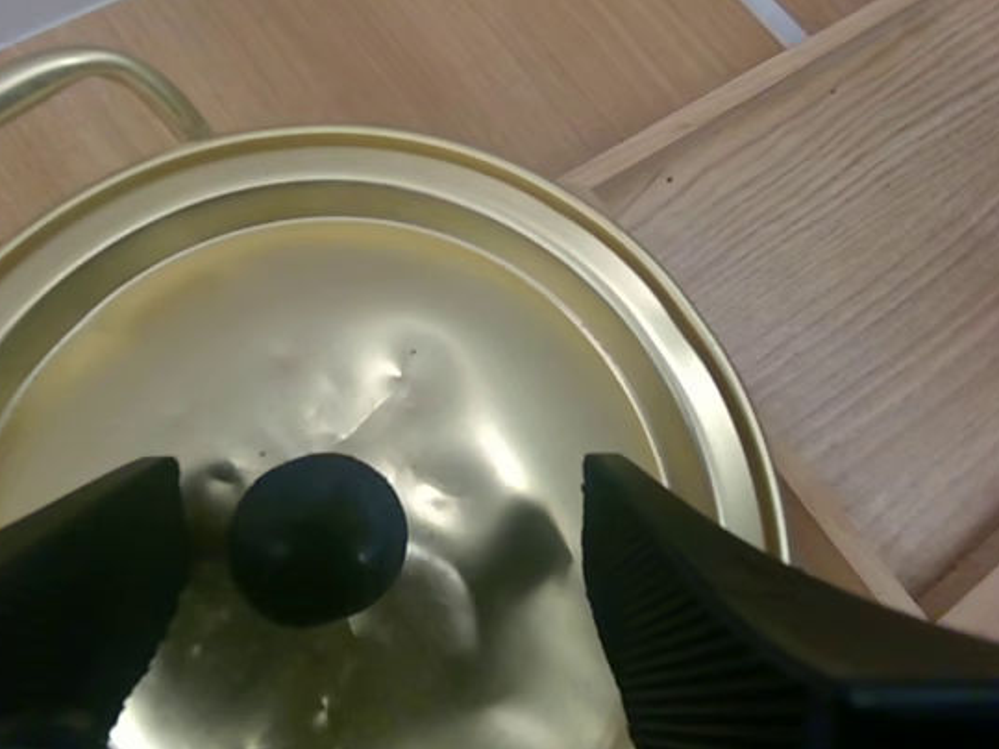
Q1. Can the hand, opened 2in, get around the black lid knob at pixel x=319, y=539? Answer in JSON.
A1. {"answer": true}

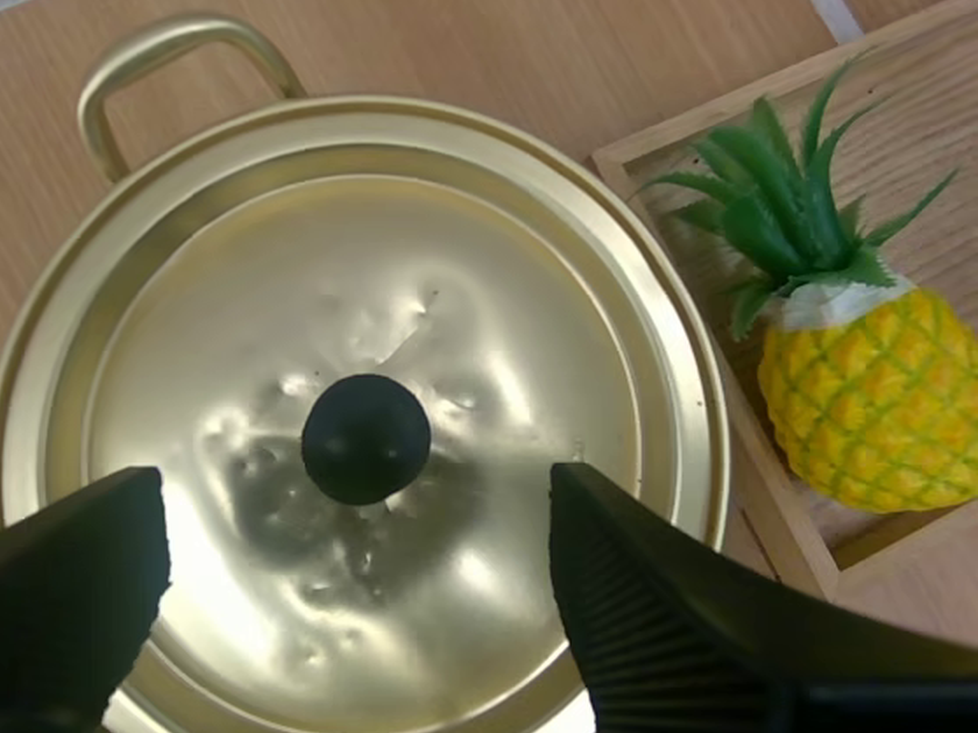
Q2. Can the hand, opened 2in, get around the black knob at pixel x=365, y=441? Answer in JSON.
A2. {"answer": true}

